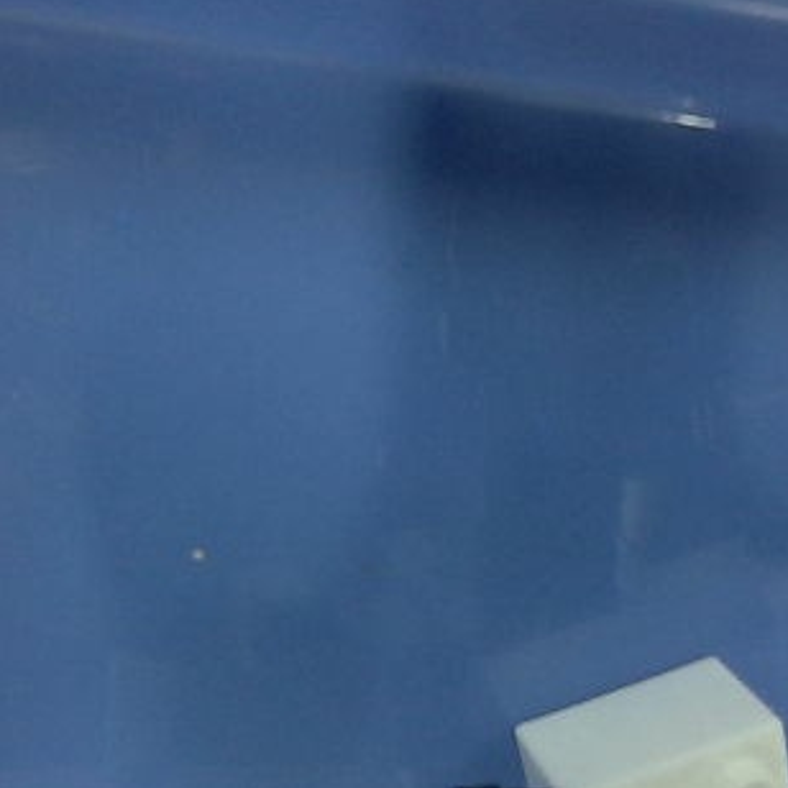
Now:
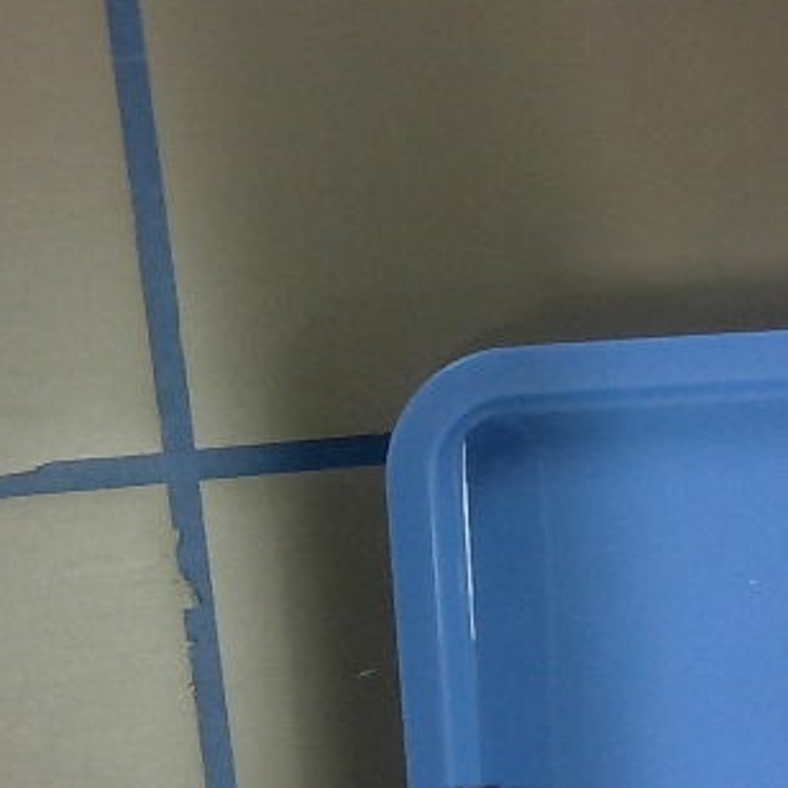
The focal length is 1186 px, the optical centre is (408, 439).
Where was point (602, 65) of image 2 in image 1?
out of view
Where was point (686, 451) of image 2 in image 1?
[50, 176]
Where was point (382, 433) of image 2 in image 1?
out of view
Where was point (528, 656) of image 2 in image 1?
out of view
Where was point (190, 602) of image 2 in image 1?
out of view
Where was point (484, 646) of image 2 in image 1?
out of view
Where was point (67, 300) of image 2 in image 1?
out of view
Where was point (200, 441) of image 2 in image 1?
out of view
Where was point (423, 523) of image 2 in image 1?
out of view
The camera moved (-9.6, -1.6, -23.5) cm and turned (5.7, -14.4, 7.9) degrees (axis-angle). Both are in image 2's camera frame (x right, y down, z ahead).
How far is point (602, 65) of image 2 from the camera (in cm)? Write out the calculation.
Same point in image 1: out of view, so can't triangulate
Estimated depth ≈ 35.2 cm
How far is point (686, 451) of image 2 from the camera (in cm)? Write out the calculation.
Same point in image 1: (50, 176)
Lens distortion: small
Without the rotation = (50, 176) rotated by (-5.7, 14.4, -7.9) degrees = (338, 335)
Parallax in x = 338 − 686 = -348 px
Pixels from centre = 338 − 408 = -70 px
Depth = (focal length × move right − pixels from centre × move ahead) / parallax = (1186 × (-9.6) − (-70) × (-23.5)) / (-348) = (-11385.6 − 1645) / (-348) = -13030.6 / (-348) = 37.4 cm
